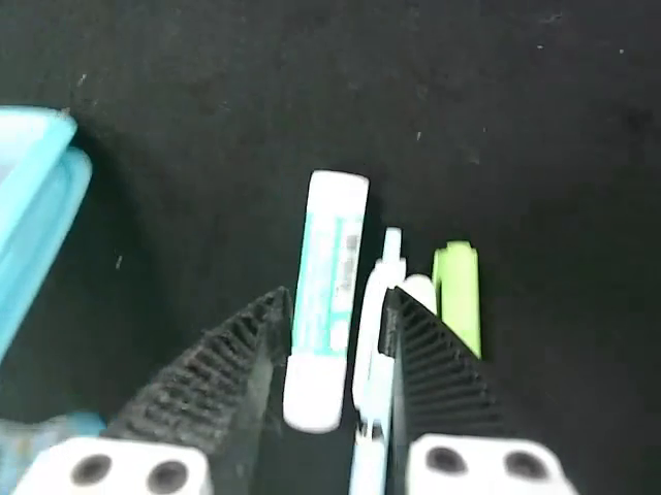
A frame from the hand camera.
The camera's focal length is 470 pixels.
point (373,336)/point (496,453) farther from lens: point (373,336)
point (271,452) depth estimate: 18cm
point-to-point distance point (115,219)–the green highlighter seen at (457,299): 13cm
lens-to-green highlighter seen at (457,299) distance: 16cm
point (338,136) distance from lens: 17cm
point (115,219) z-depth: 18cm
